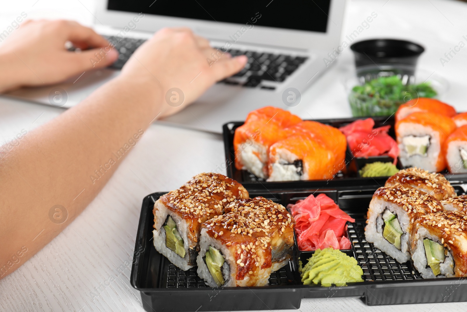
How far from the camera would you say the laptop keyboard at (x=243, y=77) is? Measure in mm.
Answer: ~673 mm
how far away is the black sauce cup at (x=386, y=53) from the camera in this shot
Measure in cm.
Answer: ~69.5 cm
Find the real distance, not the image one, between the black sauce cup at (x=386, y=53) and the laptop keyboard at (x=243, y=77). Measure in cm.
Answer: ~16.5 cm
